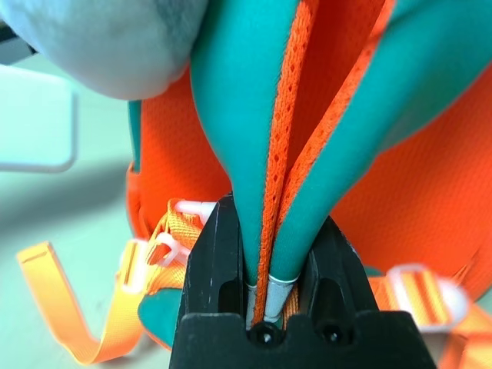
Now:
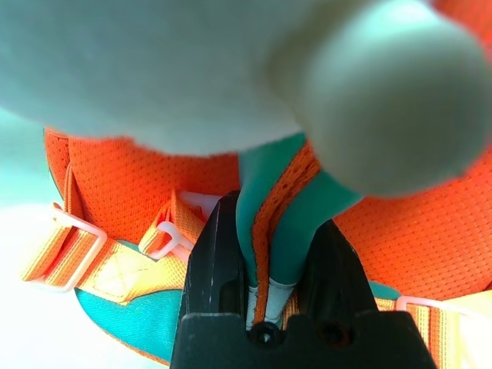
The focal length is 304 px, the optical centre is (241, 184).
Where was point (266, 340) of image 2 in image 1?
on the gripper
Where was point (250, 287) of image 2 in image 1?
moved
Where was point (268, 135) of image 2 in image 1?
out of view
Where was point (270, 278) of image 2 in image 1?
moved
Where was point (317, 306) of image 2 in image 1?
on the gripper
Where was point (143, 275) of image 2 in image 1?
out of view
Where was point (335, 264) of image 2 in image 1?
on the gripper
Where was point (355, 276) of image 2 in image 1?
on the gripper
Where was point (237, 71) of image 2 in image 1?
out of view
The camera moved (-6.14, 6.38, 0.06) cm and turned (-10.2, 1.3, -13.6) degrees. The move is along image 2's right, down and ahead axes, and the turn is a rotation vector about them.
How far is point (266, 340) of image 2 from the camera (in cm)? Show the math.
Match in image 1: it moves with the camera, so can't triangulate
Estimated depth ≈ 6.2 cm
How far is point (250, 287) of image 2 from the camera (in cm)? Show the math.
Match in image 1: it moved, so can't triangulate
Estimated depth ≈ 9.3 cm
